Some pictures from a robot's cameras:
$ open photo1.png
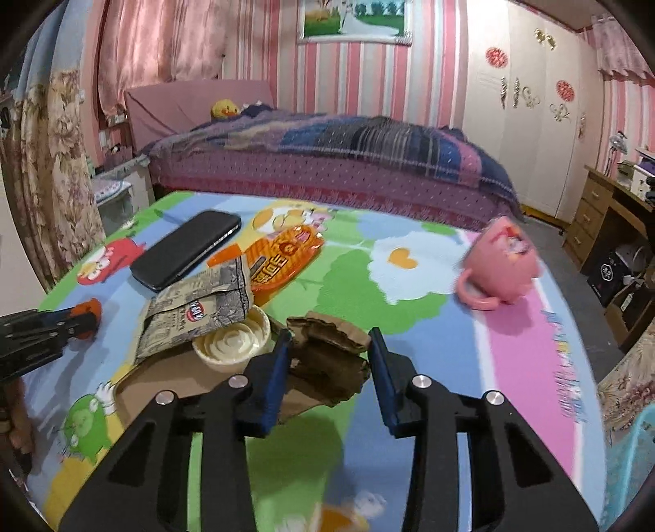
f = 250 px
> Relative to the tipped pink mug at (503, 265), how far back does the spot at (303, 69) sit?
~2.122 meters.
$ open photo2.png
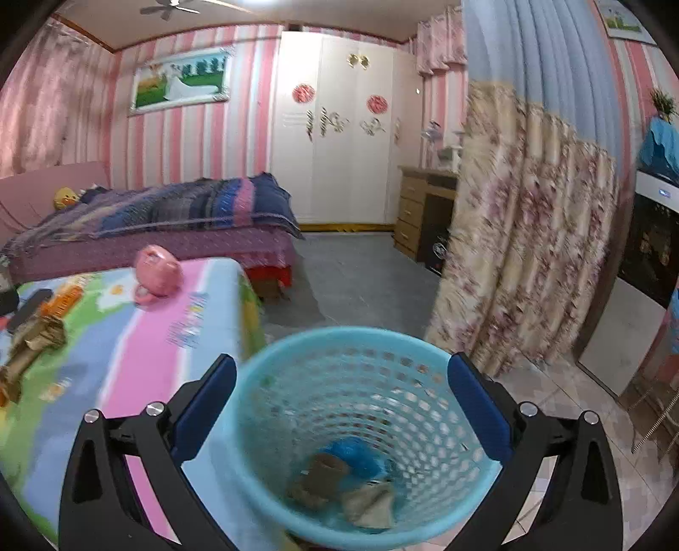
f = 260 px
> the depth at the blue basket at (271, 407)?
~0.263 meters.
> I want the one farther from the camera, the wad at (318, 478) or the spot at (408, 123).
The spot at (408, 123).
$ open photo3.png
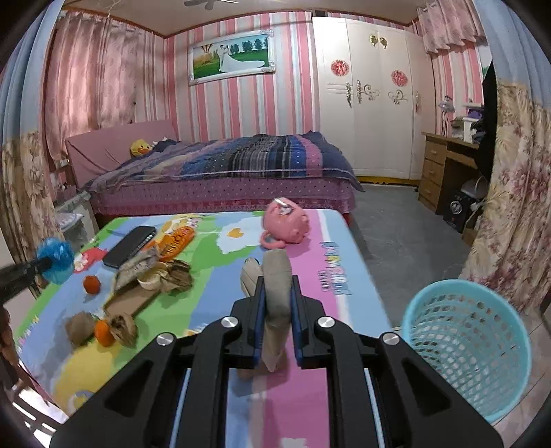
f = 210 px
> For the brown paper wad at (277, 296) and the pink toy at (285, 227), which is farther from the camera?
The pink toy.
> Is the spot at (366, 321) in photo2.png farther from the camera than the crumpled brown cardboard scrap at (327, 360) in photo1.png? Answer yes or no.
Yes.
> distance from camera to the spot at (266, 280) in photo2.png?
~1.223 meters.
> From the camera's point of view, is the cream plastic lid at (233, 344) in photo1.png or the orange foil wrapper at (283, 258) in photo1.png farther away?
The orange foil wrapper.
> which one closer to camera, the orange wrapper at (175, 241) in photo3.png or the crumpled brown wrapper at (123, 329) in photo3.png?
The crumpled brown wrapper.
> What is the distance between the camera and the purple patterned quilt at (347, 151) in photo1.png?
~0.921 meters.
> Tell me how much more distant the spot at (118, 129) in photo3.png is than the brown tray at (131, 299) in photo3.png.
~1.477 meters.
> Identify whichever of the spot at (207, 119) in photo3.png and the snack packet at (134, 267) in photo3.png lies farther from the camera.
The spot at (207, 119) in photo3.png.
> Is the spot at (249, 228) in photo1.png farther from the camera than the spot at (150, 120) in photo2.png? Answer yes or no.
No.
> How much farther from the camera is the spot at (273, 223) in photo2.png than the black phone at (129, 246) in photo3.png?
0.687 meters.
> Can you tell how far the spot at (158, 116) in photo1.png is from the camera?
~1.331 meters.
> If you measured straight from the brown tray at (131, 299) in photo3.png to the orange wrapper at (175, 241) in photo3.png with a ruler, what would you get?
~0.171 meters.
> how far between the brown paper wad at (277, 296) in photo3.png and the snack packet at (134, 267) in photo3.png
~0.327 meters.
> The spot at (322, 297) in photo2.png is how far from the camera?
~1.432 meters.
